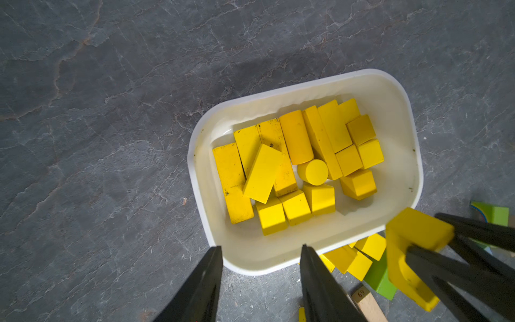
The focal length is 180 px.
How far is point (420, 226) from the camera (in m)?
0.131
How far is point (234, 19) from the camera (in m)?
0.235
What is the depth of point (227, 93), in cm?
23.4
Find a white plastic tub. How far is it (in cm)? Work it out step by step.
Position in the image: (256, 254)
Edge pixels: (195, 199), (418, 145)
Size in pixels = sqrt((418 - 195)^2 + (199 - 145)^2) = 229 px
Physical size ≈ 24.6 cm
Distance = focal length * physical size / size in pixels = 180 * 24.6 / 229 = 19.3 cm
